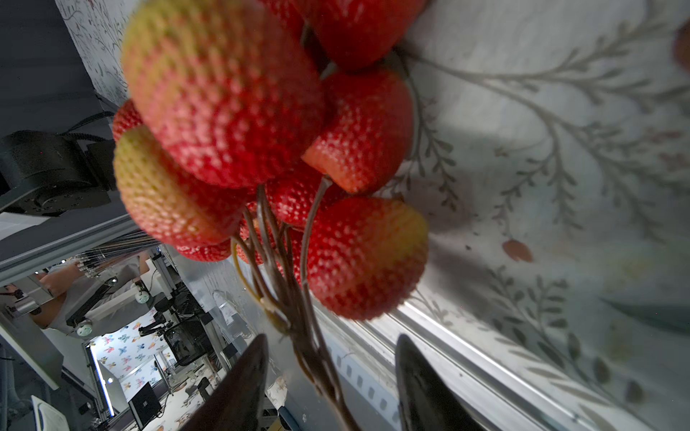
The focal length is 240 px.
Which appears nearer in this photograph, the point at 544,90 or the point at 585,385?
the point at 544,90

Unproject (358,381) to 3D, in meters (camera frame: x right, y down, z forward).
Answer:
(0.021, 0.134, 0.201)

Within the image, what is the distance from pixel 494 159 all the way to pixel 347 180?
0.148 feet

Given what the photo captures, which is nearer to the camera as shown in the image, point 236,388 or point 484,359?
point 236,388

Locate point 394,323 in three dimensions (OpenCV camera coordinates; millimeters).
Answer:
(35, 61, 139)

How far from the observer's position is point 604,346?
0.07 metres

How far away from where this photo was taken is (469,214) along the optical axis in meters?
0.09

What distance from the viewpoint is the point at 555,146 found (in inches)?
2.49

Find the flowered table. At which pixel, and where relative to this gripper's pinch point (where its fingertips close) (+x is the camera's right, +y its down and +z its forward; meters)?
(560, 187), offset (0.063, -0.056, -0.028)

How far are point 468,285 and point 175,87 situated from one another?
111 millimetres

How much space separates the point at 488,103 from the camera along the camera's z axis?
0.227ft

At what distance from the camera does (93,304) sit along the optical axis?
3.390ft

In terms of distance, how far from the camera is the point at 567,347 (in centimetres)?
8.1

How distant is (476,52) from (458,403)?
3.45 inches

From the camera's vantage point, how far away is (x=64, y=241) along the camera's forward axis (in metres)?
0.52

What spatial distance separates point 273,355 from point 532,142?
400 mm

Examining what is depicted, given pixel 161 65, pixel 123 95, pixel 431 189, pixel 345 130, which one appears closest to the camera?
pixel 161 65

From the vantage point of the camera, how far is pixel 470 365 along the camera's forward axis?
0.11 metres
